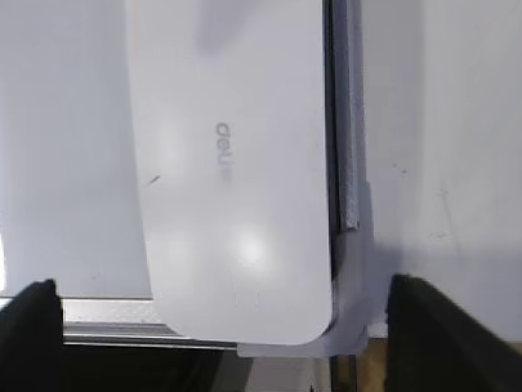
Report the depth value at the eraser at column 230, row 133. In cm, please.
Answer:
Approx. 20.3 cm
Report the depth value at the spot at column 243, row 366. In cm, please.
Answer:
Approx. 27.6 cm
Report the depth value at the spot at column 281, row 51. In cm, please.
Answer:
Approx. 19.8 cm
Report the depth value at the spot at column 155, row 272. In cm, please.
Answer:
Approx. 21.8 cm
